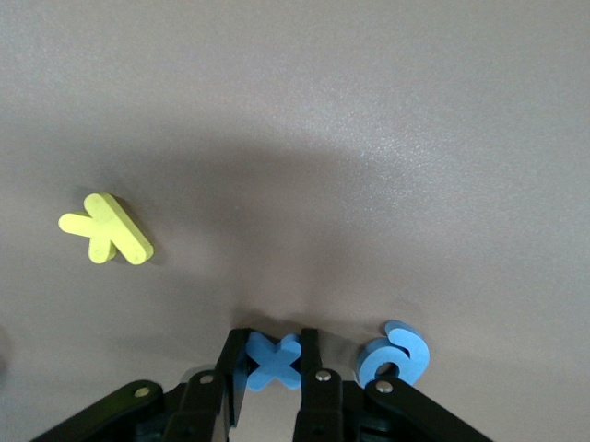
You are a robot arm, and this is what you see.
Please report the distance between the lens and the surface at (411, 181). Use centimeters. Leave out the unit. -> 14.4
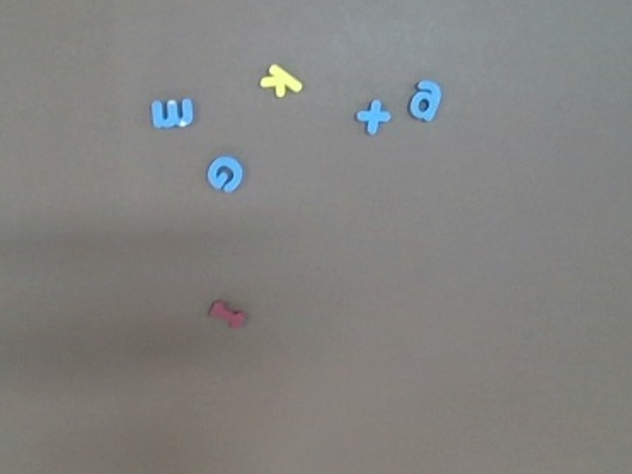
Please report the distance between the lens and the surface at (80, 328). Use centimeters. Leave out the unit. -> 63.4
